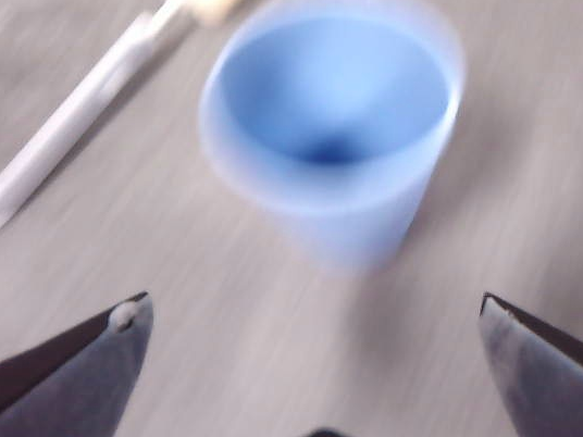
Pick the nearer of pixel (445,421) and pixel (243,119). Pixel (243,119).
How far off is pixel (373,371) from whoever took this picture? Around 22.1 cm.
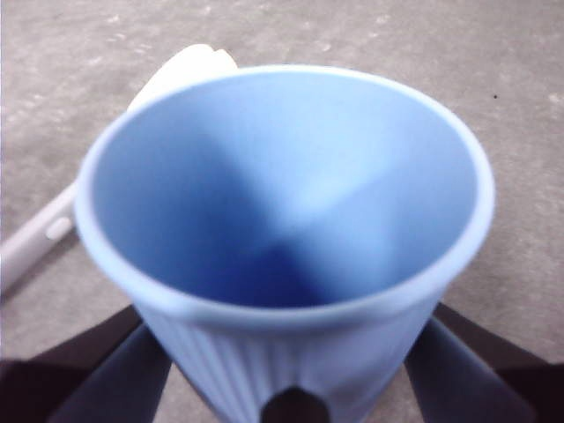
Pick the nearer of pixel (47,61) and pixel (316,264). Pixel (316,264).
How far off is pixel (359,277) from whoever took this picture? Around 12.7 cm.
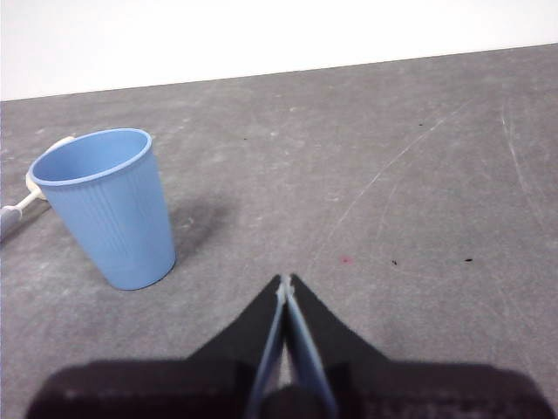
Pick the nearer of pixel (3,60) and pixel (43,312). Pixel (43,312).
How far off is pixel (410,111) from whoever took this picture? Around 52.0 cm.
